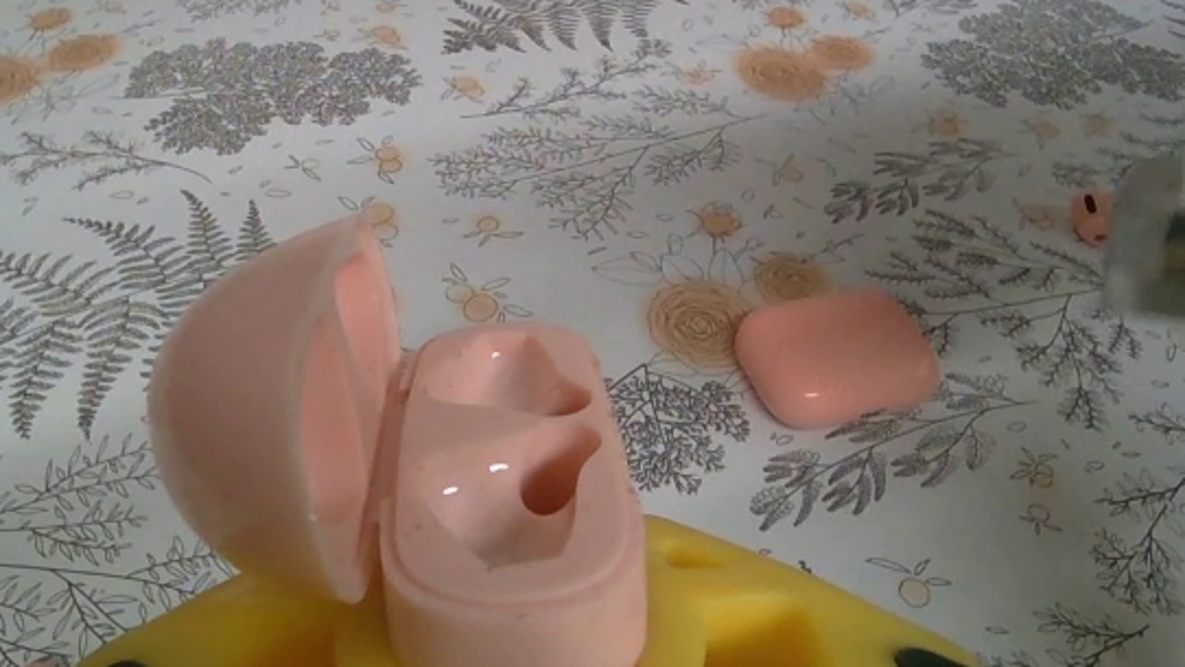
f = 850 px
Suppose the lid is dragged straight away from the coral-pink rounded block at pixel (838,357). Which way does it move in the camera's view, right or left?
Left.
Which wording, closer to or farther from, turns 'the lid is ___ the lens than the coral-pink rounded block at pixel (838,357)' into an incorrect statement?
Farther from.
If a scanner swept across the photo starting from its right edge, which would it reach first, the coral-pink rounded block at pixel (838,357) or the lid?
The coral-pink rounded block.
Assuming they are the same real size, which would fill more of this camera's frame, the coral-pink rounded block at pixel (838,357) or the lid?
The lid.
